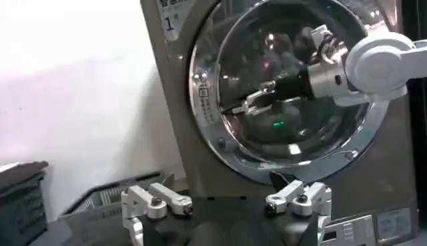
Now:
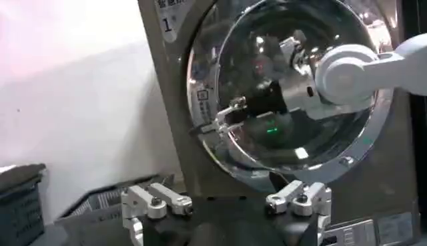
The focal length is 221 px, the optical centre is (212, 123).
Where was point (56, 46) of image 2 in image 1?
[57, 45]
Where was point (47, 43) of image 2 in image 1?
[48, 41]
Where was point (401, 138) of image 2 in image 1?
[400, 135]
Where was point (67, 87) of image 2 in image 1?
[69, 85]
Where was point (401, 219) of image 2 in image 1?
[399, 214]
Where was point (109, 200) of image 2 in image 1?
[111, 198]
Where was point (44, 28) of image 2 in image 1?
[45, 27]
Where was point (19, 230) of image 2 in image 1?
[22, 227]
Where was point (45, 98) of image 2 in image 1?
[46, 97]
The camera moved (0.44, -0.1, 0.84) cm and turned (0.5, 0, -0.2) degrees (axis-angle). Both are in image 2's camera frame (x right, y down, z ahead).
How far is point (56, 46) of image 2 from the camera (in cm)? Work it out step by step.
Same point in image 1: (57, 45)
Lens distortion: small
Without the rotation = (57, 45) rotated by (-0.5, 0, 0.2) degrees = (58, 47)
Shift in x = 58 - 56 = 2 px, too small to triangulate
Depth by eye ≈ 120.8 cm
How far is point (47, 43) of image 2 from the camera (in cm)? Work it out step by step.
Same point in image 1: (48, 41)
Lens distortion: small
Without the rotation = (48, 41) rotated by (-0.5, 0, 0.2) degrees = (49, 43)
Shift in x = 49 - 47 = 2 px, too small to triangulate
Depth by eye ≈ 120.2 cm
